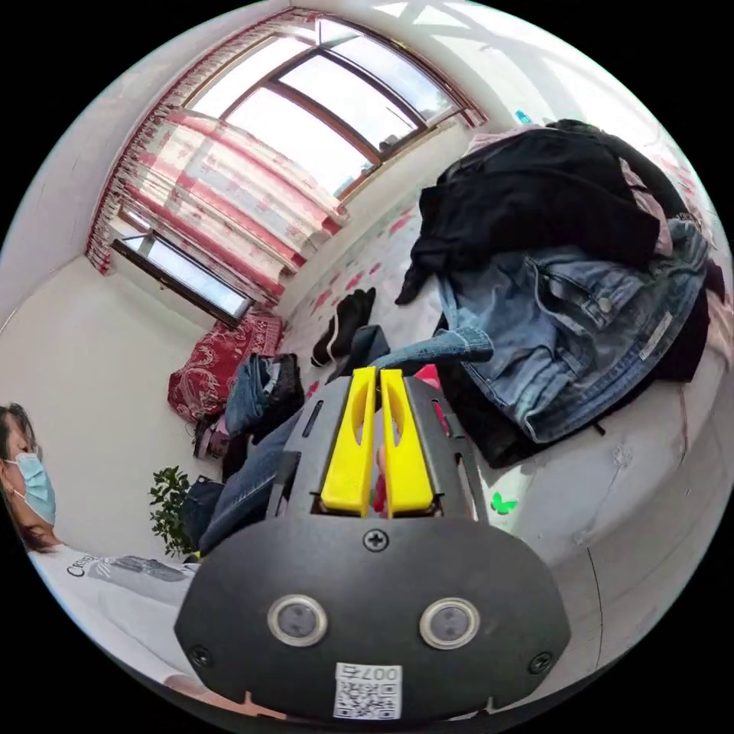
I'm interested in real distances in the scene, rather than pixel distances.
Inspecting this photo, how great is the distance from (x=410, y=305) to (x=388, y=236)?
98.0 centimetres

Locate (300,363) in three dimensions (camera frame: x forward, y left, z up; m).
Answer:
(1.267, 0.413, 0.067)

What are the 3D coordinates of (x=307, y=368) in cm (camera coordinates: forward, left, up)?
(114.4, 33.3, 3.1)

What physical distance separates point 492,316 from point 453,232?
11.32 inches

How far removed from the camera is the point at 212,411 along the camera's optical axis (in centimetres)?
130.1

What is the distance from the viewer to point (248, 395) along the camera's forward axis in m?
0.93

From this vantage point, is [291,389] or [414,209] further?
[414,209]

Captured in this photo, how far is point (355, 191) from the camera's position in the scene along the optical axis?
4.848ft

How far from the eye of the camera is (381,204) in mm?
1597

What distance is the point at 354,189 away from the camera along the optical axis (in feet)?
4.86

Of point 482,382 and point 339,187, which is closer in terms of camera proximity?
point 482,382

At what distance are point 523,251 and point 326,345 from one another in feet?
2.61

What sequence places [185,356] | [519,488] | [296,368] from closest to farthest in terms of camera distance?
[519,488], [296,368], [185,356]

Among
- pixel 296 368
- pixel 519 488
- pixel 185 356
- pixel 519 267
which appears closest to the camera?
pixel 519 488

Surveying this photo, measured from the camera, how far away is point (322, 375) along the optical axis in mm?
964

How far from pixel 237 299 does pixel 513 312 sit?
247.2 centimetres

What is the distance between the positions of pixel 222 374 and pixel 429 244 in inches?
62.22

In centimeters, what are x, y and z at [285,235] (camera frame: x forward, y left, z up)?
(163.2, 75.7, 126.0)

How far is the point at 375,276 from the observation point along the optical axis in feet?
3.71

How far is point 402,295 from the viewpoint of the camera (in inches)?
30.03

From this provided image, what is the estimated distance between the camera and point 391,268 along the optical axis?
102.8 cm

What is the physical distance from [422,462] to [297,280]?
223.4 centimetres

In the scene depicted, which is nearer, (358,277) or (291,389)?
(291,389)
